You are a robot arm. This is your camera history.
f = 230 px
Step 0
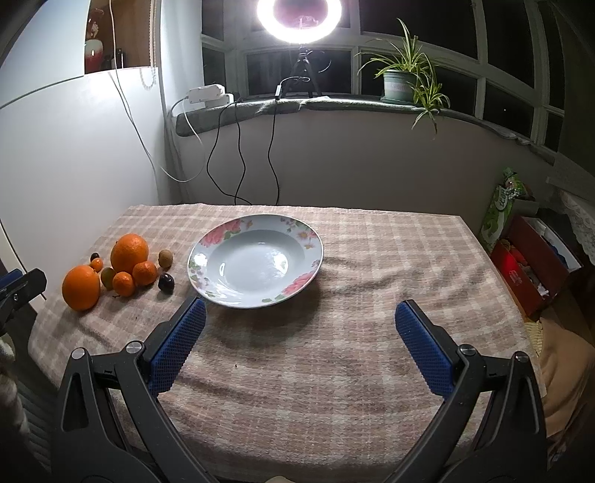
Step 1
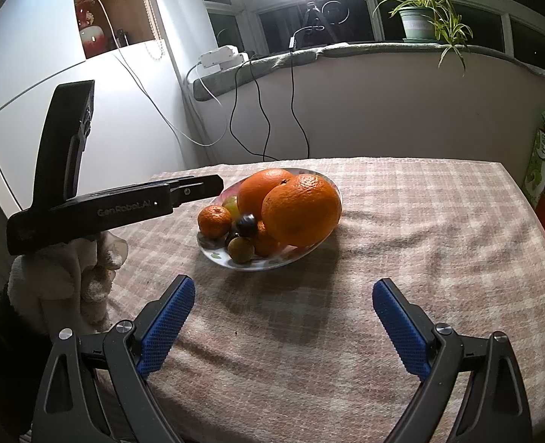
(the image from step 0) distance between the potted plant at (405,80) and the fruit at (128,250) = 31.0 in.
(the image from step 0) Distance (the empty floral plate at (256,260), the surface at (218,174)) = 19.2 in.
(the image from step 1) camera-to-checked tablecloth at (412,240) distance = 8.5 in.
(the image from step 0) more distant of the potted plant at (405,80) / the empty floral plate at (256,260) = The potted plant.
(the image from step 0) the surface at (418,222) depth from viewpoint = 15.3 in.
